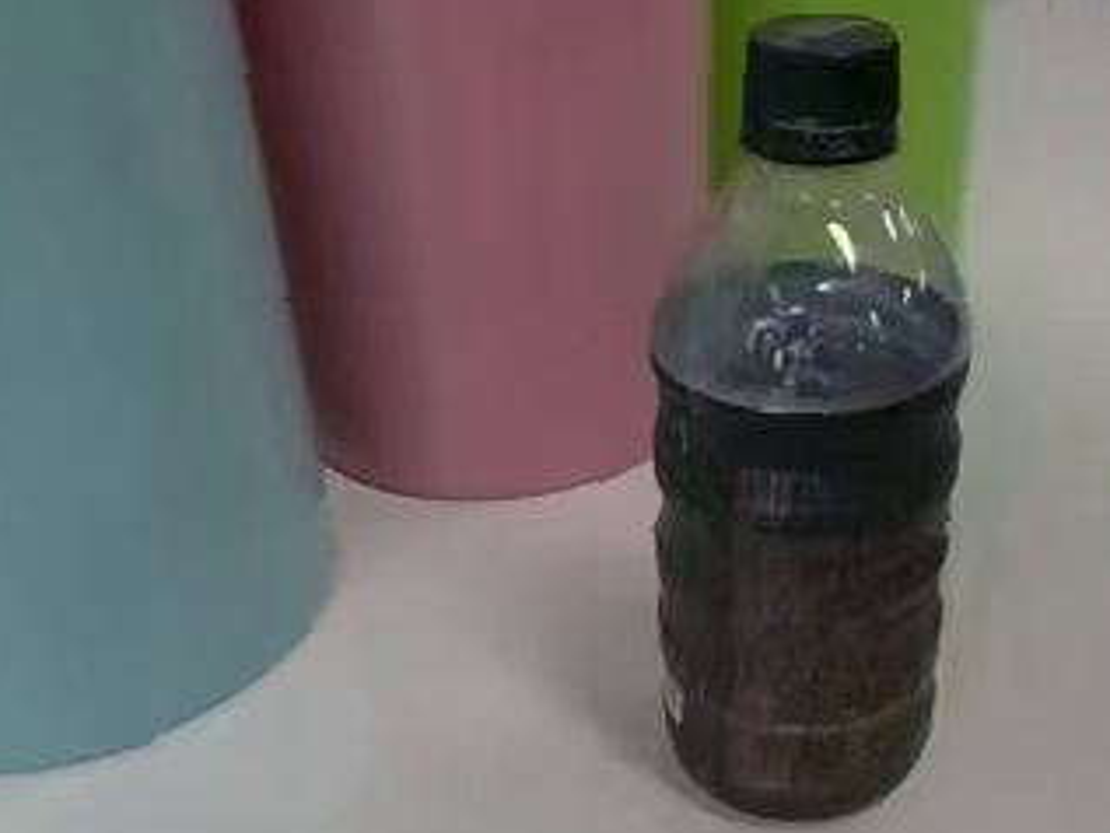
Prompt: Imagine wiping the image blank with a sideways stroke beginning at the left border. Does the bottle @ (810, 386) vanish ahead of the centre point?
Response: No

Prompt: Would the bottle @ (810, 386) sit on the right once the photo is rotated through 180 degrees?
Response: No

